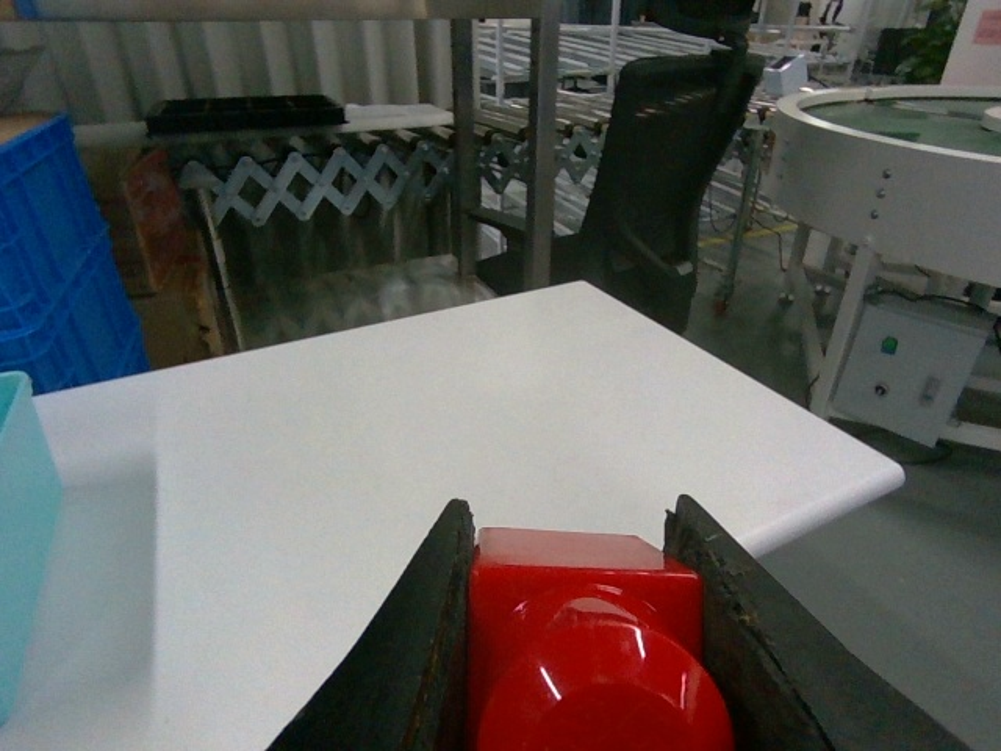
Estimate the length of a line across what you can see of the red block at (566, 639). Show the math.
Real size ~ 3.2 cm
Endpoints: (470, 639), (703, 639)
Size in pixels = 703 - 470 = 233 px
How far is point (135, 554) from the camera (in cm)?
45.5
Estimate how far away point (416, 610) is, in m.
0.07
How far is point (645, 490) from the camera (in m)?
0.53
